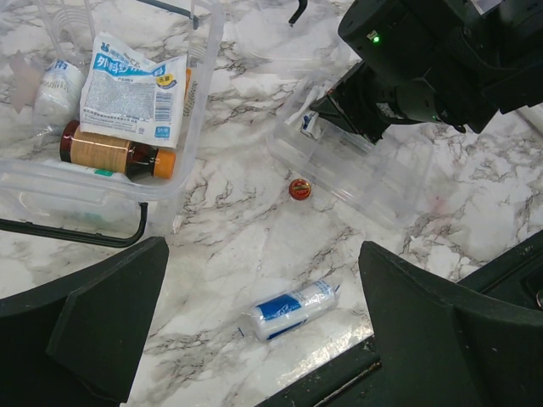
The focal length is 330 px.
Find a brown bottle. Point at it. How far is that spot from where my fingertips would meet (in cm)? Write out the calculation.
Where the fingertips would meet: at (259, 249), depth ≈ 14.9 cm
Brown bottle: at (100, 152), depth ≈ 30.5 cm
Forward = object depth - fingertip depth = 30.5 - 14.9 = 15.6 cm
Right of the fingertips ≈ -15.4 cm
Down from the fingertips ≈ -7.0 cm
Distance = √(forward² + right² + down²) = √(15.6² + (-15.4)² + (-7.0)²) = 23.0 cm
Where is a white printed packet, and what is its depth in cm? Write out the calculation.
Pixel: (132, 95)
Opposite edges: (86, 80), (183, 100)
Size in pixels = √((183 - 86)² + (100 - 80)²) = 99 px
True size ≈ 8.8 cm
Depth = focal length × true size / size in pixels = 330 × 8.8 / 99 = 29.3 cm
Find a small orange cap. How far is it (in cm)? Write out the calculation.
Pixel: (165, 163)
Opposite edges: (162, 177), (167, 150)
Size in pixels = √((167 - 162)² + (177 - 150)²) = 27 px
True size ≈ 2.7 cm
Depth = focal length × true size / size in pixels = 330 × 2.7 / 27 = 33.0 cm
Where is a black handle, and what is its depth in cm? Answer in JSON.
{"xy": [27, 228], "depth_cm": 23.6}
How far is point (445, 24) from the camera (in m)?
0.220
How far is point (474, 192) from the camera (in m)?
0.488
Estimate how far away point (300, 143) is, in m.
0.428
